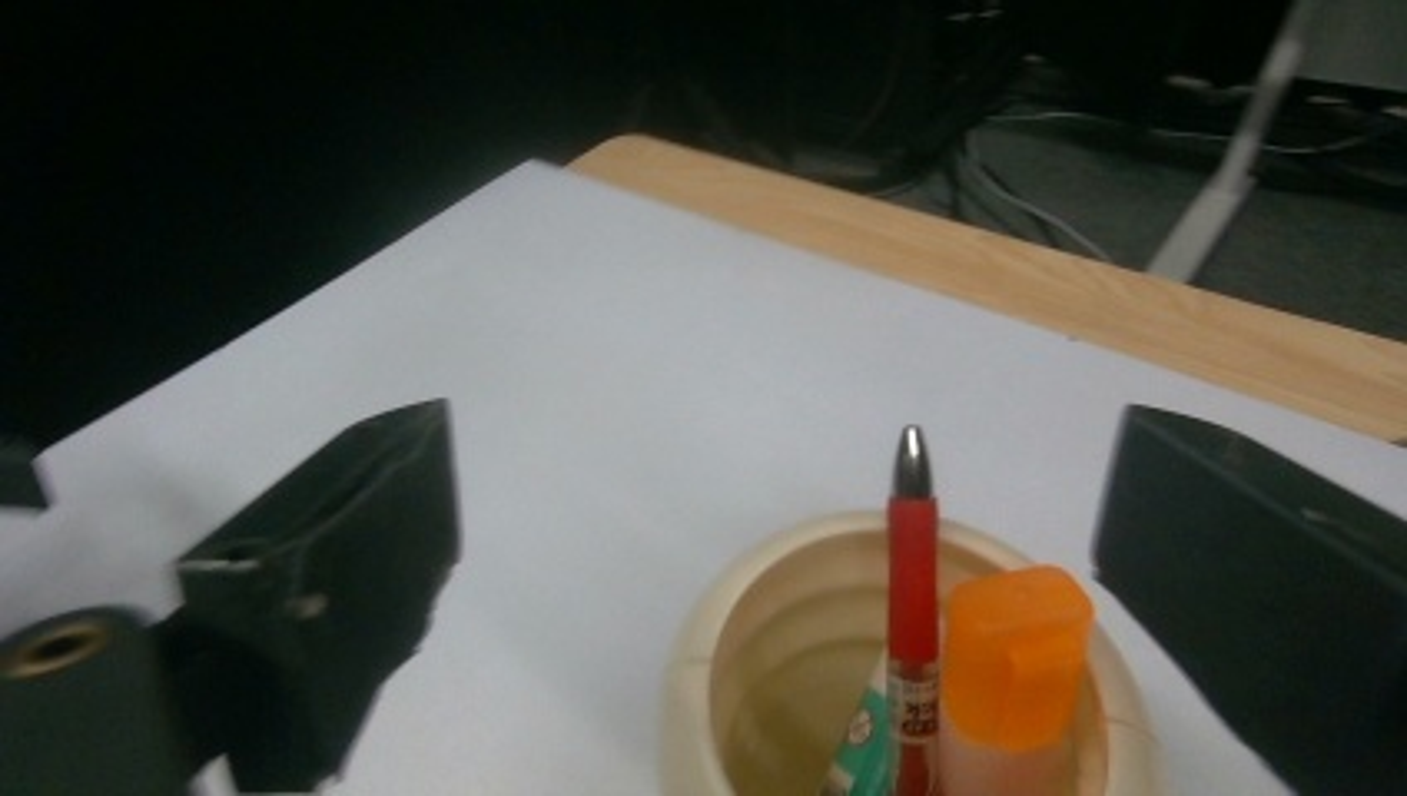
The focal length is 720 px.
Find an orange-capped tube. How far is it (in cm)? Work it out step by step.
Pixel: (1017, 611)
Edge pixels: (945, 677), (1077, 686)
Size in the image = √((1077 − 945)² + (686 − 677)²) = 132 px
Actual size ≈ 2.5 cm
Distance from the camera = focal length × actual size ÷ size in the image = 720 × 2.5 ÷ 132 = 13.6 cm
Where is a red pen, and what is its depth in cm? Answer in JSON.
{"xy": [910, 502], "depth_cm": 16.1}
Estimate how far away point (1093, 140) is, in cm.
164.9
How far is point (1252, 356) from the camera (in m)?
0.35
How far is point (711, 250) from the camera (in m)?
0.43
